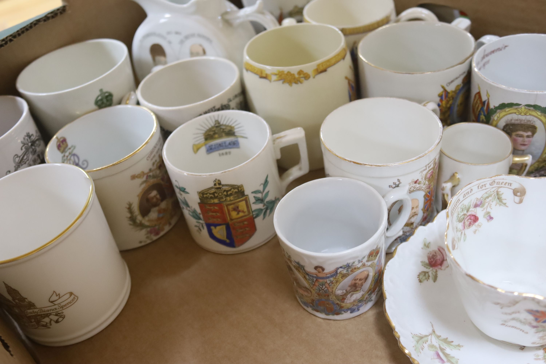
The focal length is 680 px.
Q1. How long is the gold rimmed mug near (122, 170) at its longest point in inches? Tell me briefly.
A1. I'd say 3.8 inches.

Q2. Estimate how far the commemorative mug near (387, 154) lies from the cup handle near (303, 158) in the physical scene. I need it in inches. Tell me briefly.
A2. The distance is about 2.4 inches.

Q3. Edge to edge, how wide is the commemorative mug near (387, 154) in inches? Tell me briefly.
A3. It's about 3.2 inches across.

Q4. What's the camera depth reading for the commemorative mug near (387, 154) in inches? Tell me briefly.
A4. That's 18.5 inches.

Q5. Looking at the picture, what's the actual width of the cup handle near (303, 158) in inches? Tell me briefly.
A5. About 0.8 inches across.

